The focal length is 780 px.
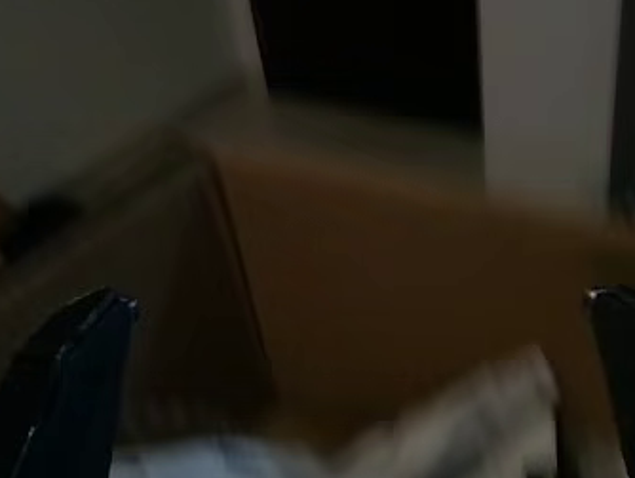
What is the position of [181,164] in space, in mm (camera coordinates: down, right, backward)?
(-33, -60, -337)

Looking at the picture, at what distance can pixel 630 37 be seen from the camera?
2.863 ft

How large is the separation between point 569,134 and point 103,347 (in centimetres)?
81.8

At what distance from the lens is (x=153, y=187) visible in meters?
0.32

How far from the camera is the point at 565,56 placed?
809 millimetres

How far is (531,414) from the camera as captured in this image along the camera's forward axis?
29.0 centimetres

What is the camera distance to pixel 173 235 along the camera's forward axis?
0.34 meters

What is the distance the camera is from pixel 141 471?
11.07 inches

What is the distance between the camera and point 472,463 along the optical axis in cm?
28.4

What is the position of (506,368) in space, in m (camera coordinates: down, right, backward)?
(0.052, 0.076, -0.318)

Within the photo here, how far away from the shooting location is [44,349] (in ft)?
0.29

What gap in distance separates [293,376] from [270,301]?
0.150ft

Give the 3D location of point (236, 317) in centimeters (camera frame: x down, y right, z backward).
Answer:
(3.8, -3.9, -37.8)

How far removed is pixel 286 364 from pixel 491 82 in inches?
21.86

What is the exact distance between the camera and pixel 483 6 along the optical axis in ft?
2.68
